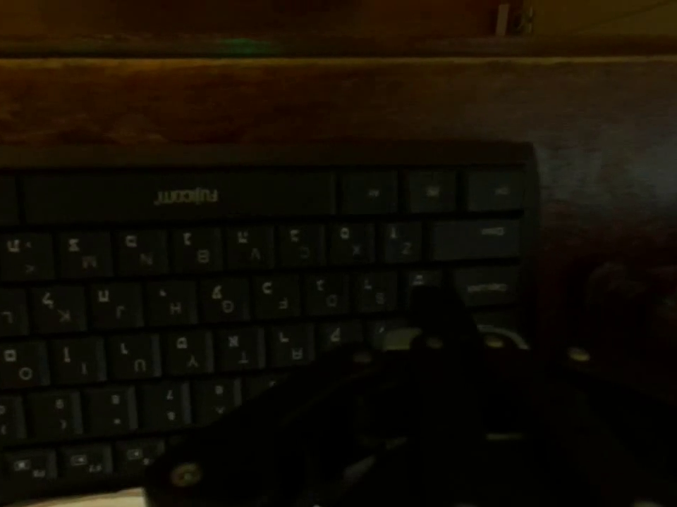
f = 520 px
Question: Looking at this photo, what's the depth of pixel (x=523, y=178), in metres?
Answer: Depth: 0.216 metres.

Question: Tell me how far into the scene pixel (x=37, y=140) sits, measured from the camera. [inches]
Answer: Around 7.6 inches.

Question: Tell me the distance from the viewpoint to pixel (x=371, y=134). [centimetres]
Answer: Approximately 20.9 centimetres.

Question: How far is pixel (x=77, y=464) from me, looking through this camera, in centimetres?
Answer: Approximately 19.3 centimetres.

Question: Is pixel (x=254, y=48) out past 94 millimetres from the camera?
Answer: yes

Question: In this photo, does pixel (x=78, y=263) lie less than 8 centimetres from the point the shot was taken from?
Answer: no

